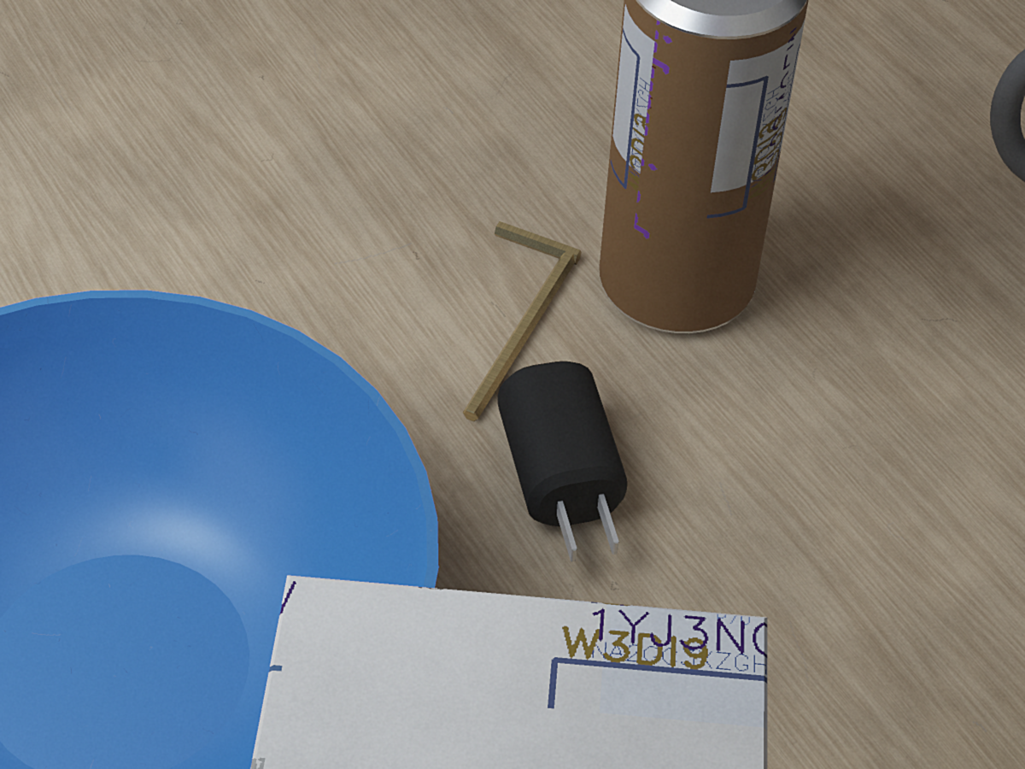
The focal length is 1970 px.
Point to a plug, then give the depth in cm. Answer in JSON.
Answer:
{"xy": [563, 448], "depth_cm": 58.8}

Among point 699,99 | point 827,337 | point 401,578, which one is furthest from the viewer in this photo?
point 827,337

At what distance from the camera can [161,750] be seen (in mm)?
545

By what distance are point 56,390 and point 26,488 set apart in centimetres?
3.0

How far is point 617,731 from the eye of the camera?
1.227ft

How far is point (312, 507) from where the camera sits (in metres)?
0.58

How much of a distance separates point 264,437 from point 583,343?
4.78 inches

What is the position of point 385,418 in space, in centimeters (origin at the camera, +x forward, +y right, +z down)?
(54.9, -3.5, 0.9)

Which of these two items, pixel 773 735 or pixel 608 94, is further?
pixel 608 94

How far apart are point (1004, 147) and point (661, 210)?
0.14m

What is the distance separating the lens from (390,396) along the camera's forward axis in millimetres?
634

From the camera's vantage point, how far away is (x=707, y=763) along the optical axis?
370mm

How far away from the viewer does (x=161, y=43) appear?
0.74 meters

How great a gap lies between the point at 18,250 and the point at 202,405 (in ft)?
0.40

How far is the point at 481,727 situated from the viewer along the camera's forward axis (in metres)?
0.37

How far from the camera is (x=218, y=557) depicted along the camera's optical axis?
585 millimetres

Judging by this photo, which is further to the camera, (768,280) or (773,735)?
(768,280)

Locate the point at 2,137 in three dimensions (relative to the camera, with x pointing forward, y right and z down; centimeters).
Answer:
(70.5, -18.2, -8.8)
